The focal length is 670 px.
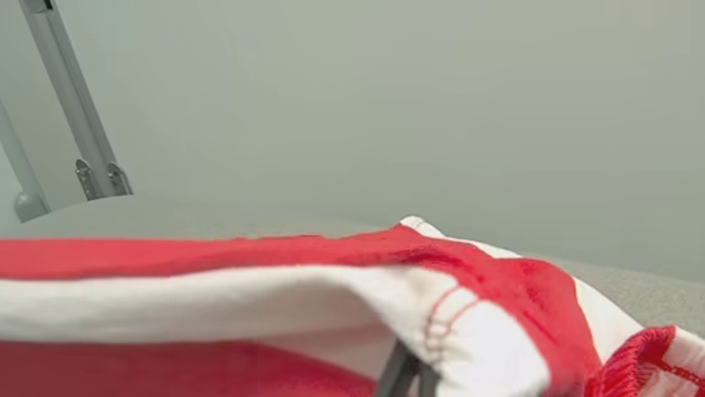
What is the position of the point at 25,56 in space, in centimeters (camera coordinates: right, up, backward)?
(-44.1, 18.9, -98.6)

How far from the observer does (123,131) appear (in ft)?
3.265

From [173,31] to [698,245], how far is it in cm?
62.8

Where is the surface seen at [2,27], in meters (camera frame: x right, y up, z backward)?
(-0.454, 0.219, -0.953)

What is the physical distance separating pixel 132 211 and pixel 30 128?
51.9 centimetres

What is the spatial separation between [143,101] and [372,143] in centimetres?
36.6

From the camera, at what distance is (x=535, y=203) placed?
634 mm

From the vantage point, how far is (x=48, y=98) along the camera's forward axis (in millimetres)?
1017

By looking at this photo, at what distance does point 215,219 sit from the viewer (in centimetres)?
50.9

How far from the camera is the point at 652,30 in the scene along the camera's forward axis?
51.3 cm

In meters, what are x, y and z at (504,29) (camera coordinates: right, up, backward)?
(0.131, 0.145, -0.588)

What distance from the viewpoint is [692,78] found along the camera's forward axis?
1.665ft

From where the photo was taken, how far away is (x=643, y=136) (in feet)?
1.795

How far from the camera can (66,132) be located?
104.5 cm

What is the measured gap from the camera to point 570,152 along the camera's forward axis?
1.943ft

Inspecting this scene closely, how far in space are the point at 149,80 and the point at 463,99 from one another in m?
0.455
